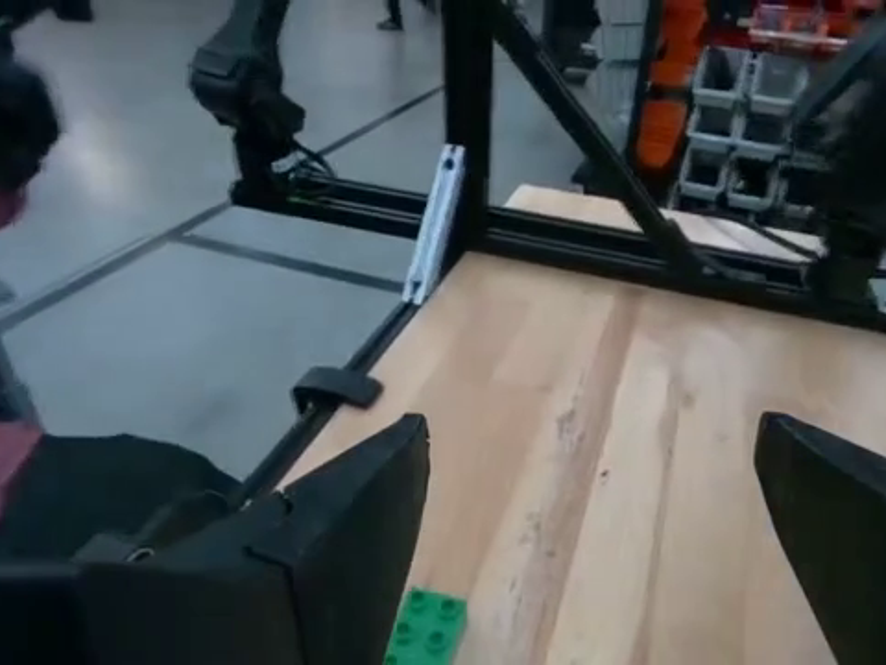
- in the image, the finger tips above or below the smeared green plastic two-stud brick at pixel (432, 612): Above.
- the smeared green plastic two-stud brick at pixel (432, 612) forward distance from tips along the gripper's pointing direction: 12.6 cm.
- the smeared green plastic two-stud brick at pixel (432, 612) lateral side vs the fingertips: Left.
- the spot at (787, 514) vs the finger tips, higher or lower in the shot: Lower.
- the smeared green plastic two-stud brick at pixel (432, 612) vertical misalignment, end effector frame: 17.1 cm down.
